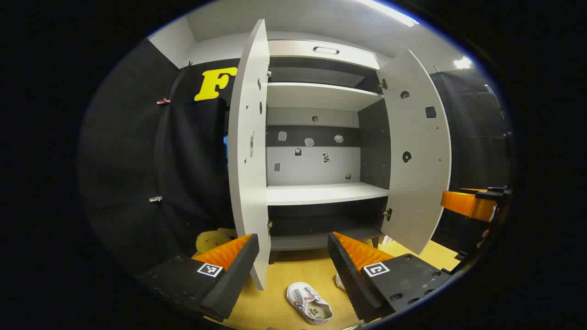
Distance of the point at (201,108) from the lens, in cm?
73.2 centimetres
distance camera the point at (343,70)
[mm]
511 millimetres
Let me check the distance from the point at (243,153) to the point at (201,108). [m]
0.824 metres
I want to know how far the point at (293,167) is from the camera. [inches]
28.3 inches
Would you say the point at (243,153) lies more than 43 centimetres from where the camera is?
Nope
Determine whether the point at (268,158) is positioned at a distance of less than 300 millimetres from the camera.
Nope
